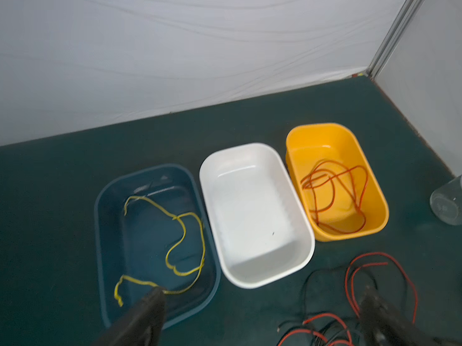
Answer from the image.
Operator: Horizontal alignment with the blue bin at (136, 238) requires moving which way, left or right?
Robot: left
Operator: In this image, is the white tray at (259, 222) less than 50 cm from the tips of the fingers?
Robot: yes
Operator: What's the remaining forward stroke to the blue bin?
Robot: roughly 24.9 cm
